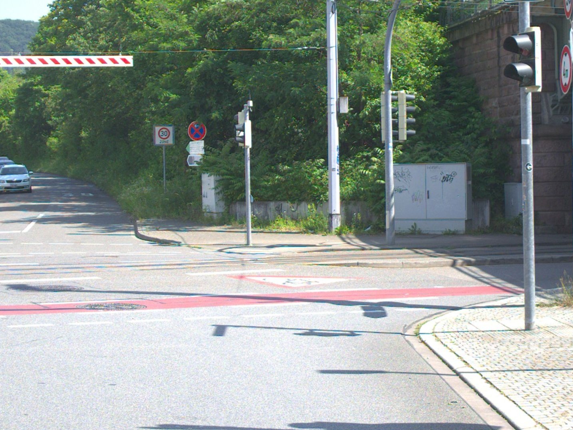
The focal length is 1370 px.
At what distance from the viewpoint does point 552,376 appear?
1081 cm

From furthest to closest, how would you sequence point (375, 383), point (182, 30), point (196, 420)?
point (182, 30)
point (375, 383)
point (196, 420)

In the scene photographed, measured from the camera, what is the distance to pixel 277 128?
3887cm

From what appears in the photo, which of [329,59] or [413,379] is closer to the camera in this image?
[413,379]

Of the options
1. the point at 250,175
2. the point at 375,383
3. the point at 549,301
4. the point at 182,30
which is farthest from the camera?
the point at 182,30

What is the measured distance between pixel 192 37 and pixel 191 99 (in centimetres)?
218

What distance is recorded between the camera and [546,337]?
13.5 m

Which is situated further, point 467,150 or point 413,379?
point 467,150

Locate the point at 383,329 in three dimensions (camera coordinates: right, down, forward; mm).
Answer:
(1052, 1238, 14851)

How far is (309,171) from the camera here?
36409 mm

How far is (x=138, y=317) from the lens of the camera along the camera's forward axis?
51.0ft

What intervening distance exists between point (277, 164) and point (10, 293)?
21.3m

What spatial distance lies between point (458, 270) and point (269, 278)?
3.60m

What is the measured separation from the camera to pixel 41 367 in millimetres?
11337

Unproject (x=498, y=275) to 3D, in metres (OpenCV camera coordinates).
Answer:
(3.38, 0.95, 21.84)

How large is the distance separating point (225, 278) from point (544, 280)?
5004 mm

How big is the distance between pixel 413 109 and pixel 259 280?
11.9 metres

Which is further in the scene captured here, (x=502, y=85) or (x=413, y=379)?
(x=502, y=85)

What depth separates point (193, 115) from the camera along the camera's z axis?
41762 millimetres

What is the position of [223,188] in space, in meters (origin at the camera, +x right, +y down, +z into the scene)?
(-1.72, -0.73, 37.43)

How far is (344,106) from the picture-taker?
34237mm

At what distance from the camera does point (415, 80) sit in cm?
3561

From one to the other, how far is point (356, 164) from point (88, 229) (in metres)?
7.47
